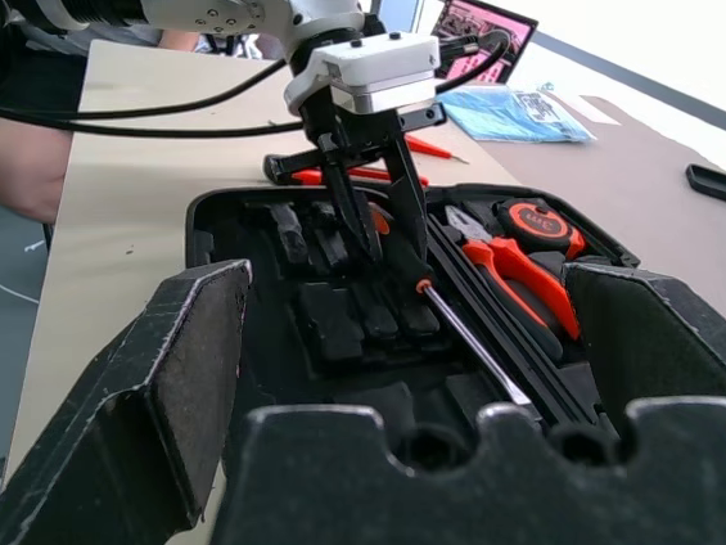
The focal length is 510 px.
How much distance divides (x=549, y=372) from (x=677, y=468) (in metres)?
0.207

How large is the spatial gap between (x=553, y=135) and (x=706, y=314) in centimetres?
62.2

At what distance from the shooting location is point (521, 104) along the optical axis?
0.674m

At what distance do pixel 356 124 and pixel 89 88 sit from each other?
0.327m

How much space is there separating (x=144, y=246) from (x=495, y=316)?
0.206 meters

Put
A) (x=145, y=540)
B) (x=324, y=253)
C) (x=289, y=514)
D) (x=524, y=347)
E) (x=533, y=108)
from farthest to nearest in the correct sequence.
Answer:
1. (x=533, y=108)
2. (x=324, y=253)
3. (x=524, y=347)
4. (x=145, y=540)
5. (x=289, y=514)

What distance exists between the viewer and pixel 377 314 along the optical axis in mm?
259

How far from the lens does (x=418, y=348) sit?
0.831 ft

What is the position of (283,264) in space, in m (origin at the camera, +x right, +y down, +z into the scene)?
(-0.044, -0.005, 0.289)

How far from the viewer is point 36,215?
2.841 feet

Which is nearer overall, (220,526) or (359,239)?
(220,526)

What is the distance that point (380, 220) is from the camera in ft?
1.037

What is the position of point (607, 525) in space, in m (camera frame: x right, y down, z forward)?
(0.019, 0.020, 0.040)

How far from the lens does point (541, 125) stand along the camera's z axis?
0.645m

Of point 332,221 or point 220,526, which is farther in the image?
point 332,221

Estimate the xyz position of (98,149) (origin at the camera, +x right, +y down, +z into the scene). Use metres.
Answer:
(-0.199, -0.093, 0.384)

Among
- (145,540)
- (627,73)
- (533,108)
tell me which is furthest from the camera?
(627,73)

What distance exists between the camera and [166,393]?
63mm

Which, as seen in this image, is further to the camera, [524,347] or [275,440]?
[524,347]

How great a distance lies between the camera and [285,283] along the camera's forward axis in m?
0.282

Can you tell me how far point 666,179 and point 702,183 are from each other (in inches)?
1.96

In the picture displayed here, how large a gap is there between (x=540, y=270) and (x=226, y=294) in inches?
10.12

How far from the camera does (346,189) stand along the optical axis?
0.304 m
